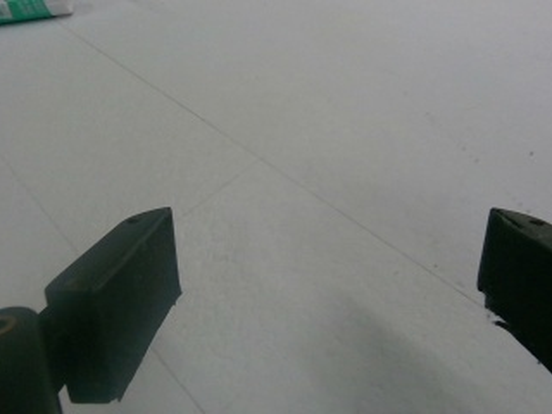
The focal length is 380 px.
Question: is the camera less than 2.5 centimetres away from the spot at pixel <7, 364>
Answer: no

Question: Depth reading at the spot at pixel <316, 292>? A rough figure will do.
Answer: 15 centimetres

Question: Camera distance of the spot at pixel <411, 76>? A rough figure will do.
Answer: 23 centimetres

